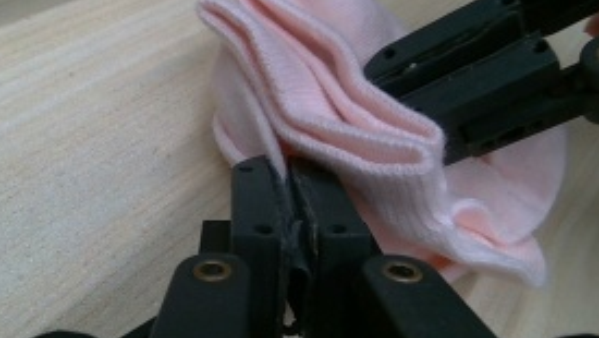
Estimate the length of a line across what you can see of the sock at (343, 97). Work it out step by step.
True size ~ 9.8 cm
Edges: (199, 17), (546, 212)
Size in pixels = sqrt((546 - 199)**2 + (212 - 17)**2) = 398 px
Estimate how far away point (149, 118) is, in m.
0.12
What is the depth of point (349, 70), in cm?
9.8
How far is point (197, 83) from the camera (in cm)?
13.3
